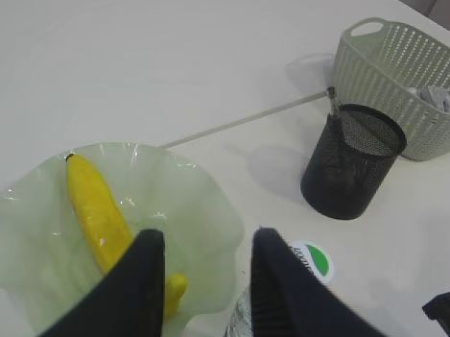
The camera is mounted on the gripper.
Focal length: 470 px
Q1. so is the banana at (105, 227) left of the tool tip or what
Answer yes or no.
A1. yes

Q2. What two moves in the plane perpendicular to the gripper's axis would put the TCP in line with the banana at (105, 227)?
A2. It's 0.092 m left and 0.157 m down.

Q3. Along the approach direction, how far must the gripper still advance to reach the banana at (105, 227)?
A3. It's 0.272 m.

